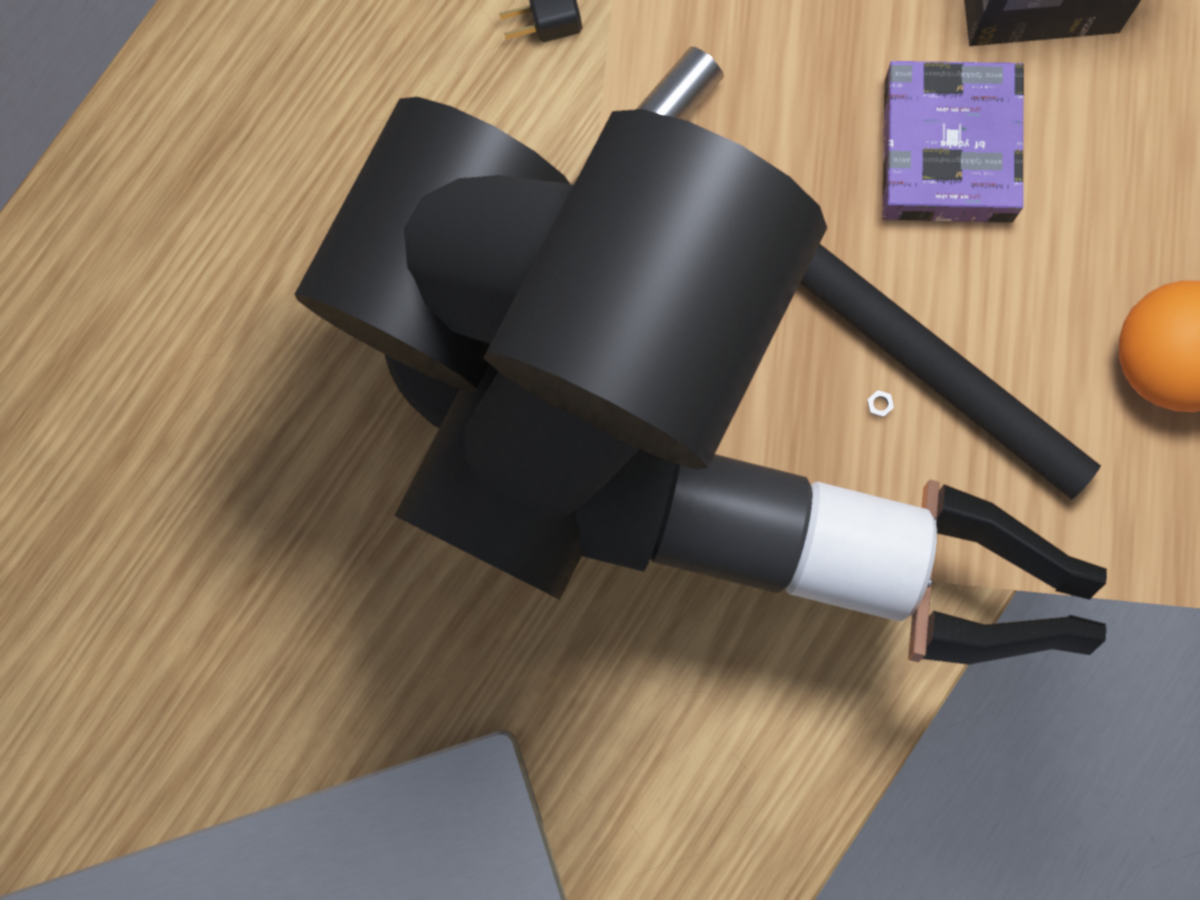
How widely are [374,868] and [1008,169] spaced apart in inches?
20.47

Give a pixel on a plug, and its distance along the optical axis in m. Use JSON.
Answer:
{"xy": [548, 19], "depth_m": 0.872}

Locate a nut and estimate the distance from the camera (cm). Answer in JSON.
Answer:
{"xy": [885, 398], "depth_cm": 84.8}

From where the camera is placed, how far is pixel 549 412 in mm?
595

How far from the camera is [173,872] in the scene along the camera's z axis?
2.714ft

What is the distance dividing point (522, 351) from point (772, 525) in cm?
23.6

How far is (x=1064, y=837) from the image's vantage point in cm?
156.5

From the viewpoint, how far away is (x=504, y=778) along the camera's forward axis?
0.823 meters

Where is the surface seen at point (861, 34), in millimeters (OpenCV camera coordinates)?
(154, -244, 884)

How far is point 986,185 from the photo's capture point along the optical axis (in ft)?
2.742

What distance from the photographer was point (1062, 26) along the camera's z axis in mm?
858

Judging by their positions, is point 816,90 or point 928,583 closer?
point 928,583

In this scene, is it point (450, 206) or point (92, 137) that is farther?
point (92, 137)

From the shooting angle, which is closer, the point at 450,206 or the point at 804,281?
the point at 450,206

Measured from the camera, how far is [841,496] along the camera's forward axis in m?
0.728

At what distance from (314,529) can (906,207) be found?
38.2 cm

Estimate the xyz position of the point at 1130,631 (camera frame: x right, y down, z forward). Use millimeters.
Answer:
(561, 192, 1591)

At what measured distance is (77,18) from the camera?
69.67 inches

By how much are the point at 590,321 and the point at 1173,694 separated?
1.267 metres
